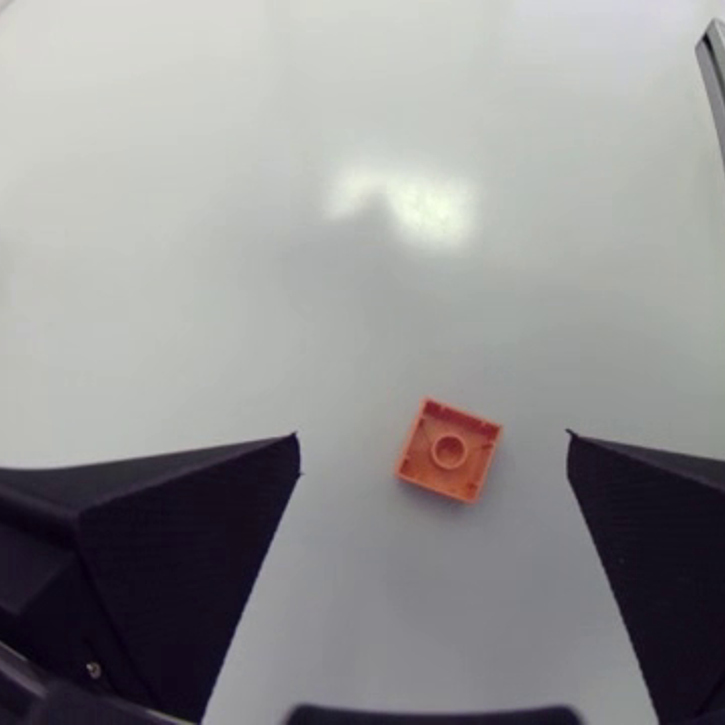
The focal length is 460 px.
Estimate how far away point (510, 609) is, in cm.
16.5
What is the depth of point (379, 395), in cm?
18.9
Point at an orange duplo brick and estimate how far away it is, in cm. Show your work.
Location: (448, 450)
Edges: (409, 436), (488, 466)
Span in pixels = sqrt((488 - 409)^2 + (466 - 436)^2) = 85 px
Physical span: about 3.2 cm
Distance = focal length * physical span / span in pixels = 460 * 3.2 / 85 = 17.3 cm
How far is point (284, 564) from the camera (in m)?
0.164
